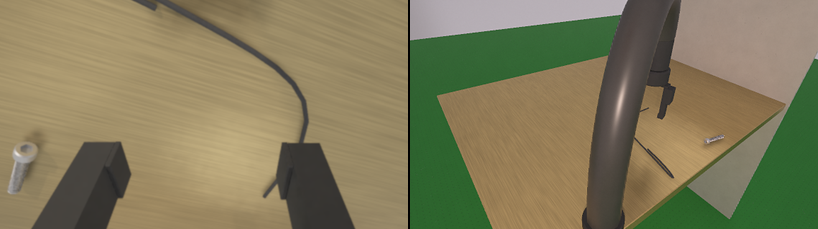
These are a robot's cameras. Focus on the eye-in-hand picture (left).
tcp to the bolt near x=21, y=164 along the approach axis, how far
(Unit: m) 0.081 meters
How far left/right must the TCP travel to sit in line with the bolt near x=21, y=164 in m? 0.180 meters to the left
